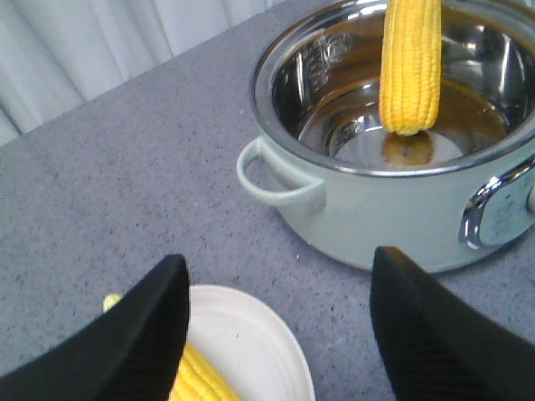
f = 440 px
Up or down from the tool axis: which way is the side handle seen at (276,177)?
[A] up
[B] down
[B] down
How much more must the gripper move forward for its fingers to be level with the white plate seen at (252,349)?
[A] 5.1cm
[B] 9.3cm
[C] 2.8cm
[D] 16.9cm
[D] 16.9cm
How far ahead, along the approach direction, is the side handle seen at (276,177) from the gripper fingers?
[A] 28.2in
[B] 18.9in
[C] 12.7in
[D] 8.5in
[D] 8.5in
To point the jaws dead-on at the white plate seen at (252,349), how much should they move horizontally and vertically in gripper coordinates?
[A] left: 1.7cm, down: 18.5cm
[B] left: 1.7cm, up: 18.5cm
[A] left: 1.7cm, down: 18.5cm
